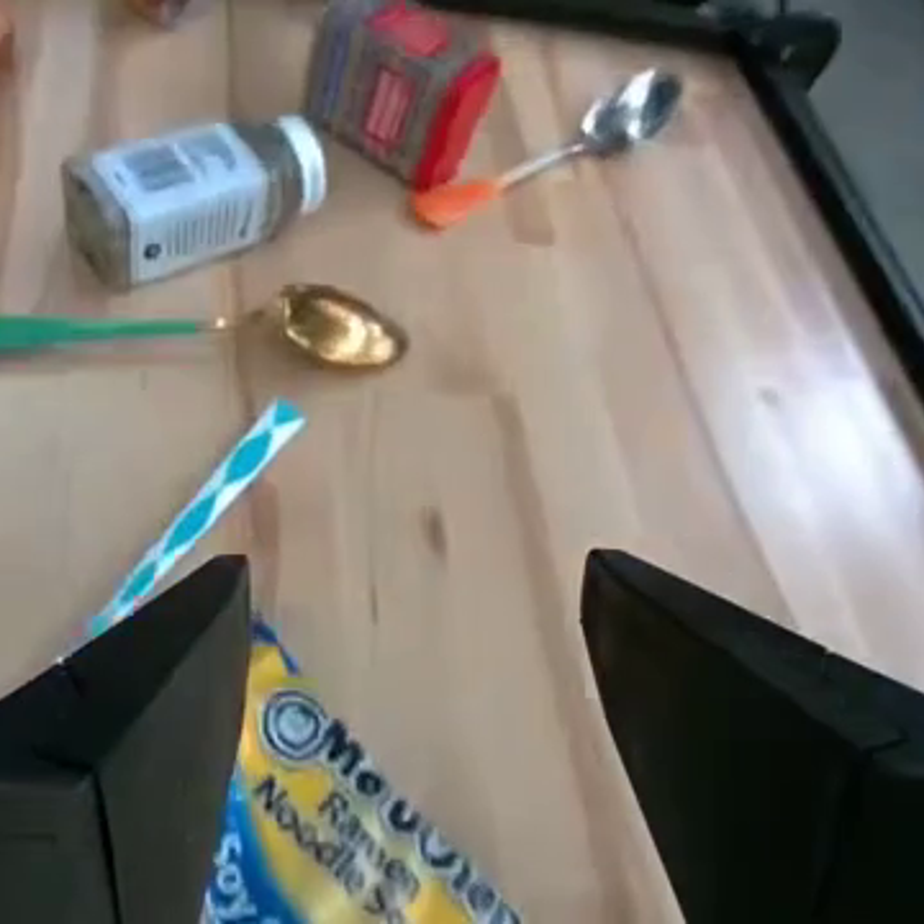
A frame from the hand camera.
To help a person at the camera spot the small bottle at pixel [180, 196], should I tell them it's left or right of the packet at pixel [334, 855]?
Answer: left
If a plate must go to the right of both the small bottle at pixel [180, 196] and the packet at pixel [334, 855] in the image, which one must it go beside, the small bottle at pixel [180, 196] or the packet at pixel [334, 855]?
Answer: the packet
